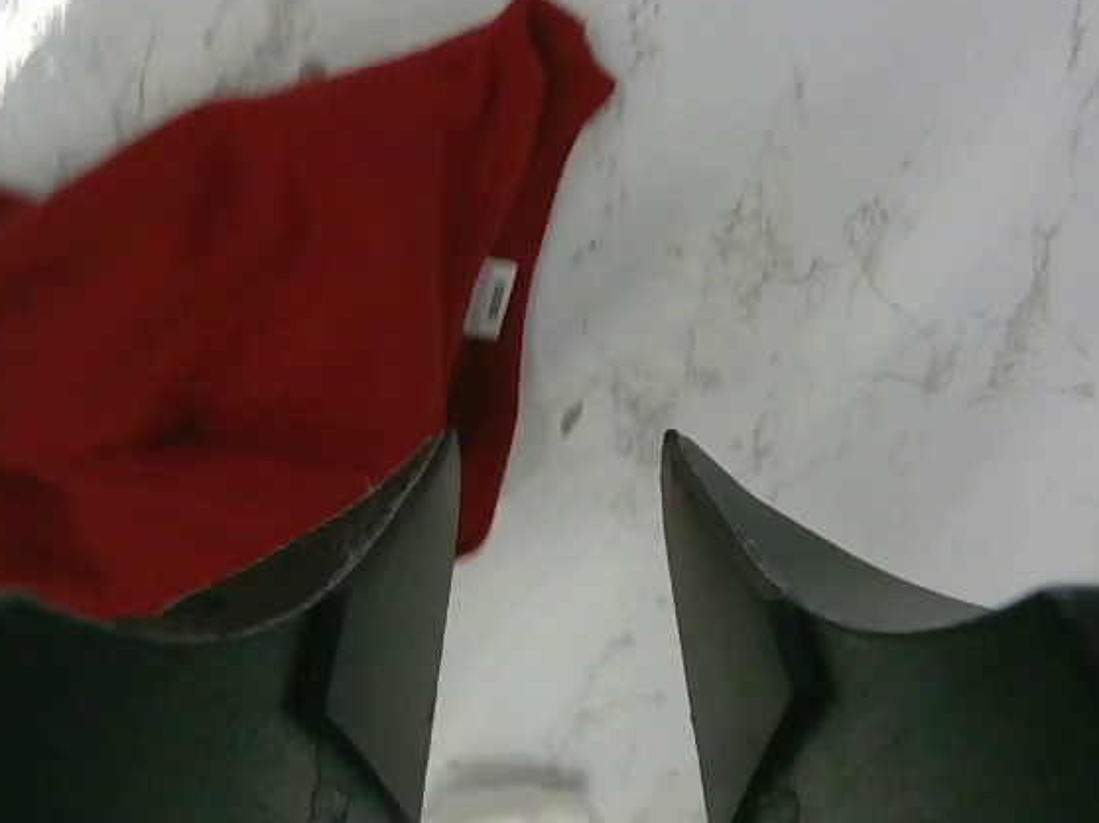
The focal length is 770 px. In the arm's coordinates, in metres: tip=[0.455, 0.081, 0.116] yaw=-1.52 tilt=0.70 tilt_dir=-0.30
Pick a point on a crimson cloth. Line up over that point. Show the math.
Crimson cloth: at (199, 345)
Where the gripper would land: (475, 355)
Gap right in the image ≈ -0.077 m
Gap up in the image ≈ 0.009 m
Image right, in the arm's axes = (cos(yaw), sin(yaw)) = (cos(-1.52), sin(-1.52)) = (0.051, -0.999)
Image up, in the arm's axes = (-sin(yaw), cos(yaw)) = (0.999, 0.051)
Move = gap right × image right + gap up × image up = -0.077 × (0.051, -0.999) + 0.009 × (0.999, 0.051) = (0.005, 0.077) m
Goal = tip + move = (0.455, 0.081) + (0.005, 0.077) = (0.460, 0.158) m
Distance to move = √(0.005² + 0.077²) = 0.077 m
Already lined up (within 0.02 m)? 0.077 ≥ 0.02, so no
